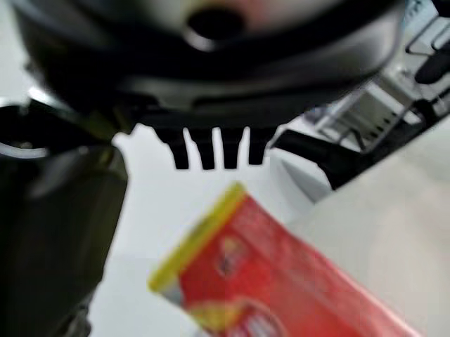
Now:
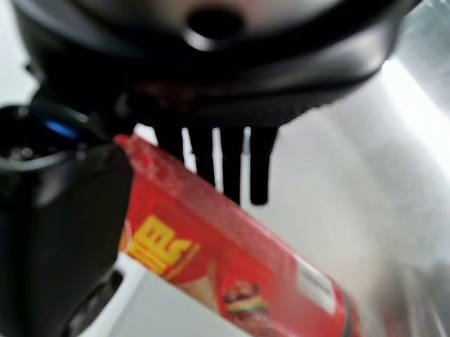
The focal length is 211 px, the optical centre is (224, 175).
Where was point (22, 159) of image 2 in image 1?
on the gripper
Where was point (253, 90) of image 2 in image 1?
on the gripper
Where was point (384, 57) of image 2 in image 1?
on the gripper
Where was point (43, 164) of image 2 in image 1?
on the gripper
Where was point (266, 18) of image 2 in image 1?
moved
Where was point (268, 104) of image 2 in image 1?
on the gripper
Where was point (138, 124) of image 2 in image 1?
on the gripper
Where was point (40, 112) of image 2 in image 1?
on the gripper
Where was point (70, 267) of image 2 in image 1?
on the gripper
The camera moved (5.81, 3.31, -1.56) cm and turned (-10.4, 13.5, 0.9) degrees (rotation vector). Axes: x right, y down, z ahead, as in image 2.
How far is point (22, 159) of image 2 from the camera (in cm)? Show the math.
Match in image 1: it moves with the camera, so can't triangulate
Depth by eye ~ 4.8 cm
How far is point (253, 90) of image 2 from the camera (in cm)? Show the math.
Match in image 1: it moves with the camera, so can't triangulate
Depth by eye ~ 5.3 cm
